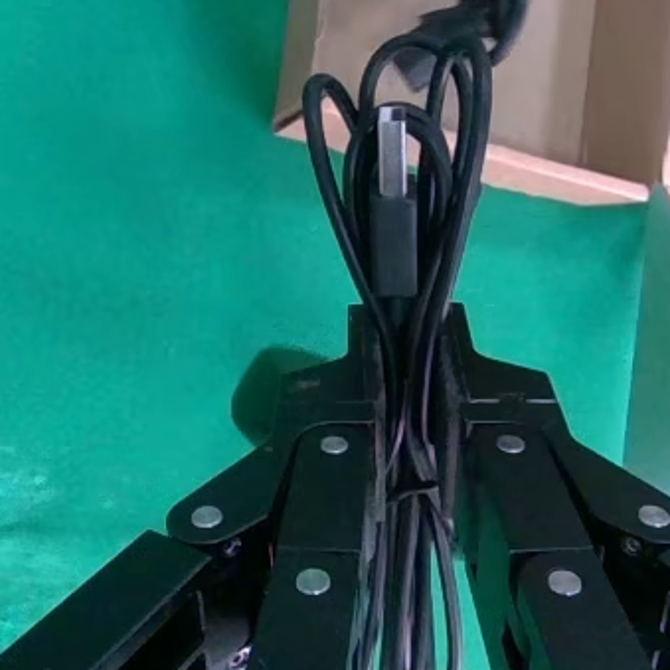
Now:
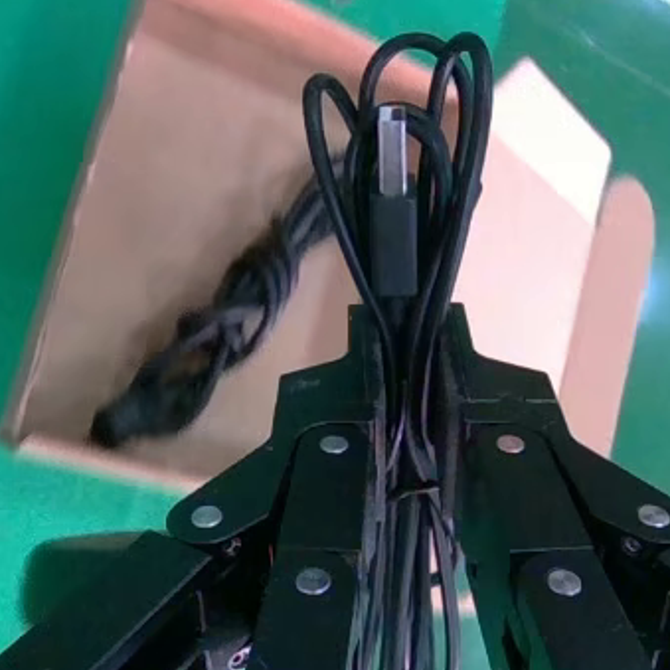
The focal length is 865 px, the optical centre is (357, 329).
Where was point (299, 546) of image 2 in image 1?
on the gripper
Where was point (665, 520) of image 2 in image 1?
on the gripper
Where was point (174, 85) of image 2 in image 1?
out of view
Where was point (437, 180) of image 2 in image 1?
on the gripper
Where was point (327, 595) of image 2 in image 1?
on the gripper
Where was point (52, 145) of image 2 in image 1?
out of view
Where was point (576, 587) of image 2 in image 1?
on the gripper
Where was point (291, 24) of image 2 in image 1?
out of view
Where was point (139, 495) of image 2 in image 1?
hidden
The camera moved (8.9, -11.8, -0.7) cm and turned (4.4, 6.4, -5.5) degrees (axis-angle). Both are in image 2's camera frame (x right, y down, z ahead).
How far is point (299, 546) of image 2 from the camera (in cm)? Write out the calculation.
Match in image 1: it moves with the camera, so can't triangulate
Estimated depth ≈ 9.4 cm
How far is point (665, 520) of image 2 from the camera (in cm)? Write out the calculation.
Match in image 1: it moves with the camera, so can't triangulate
Estimated depth ≈ 10.0 cm
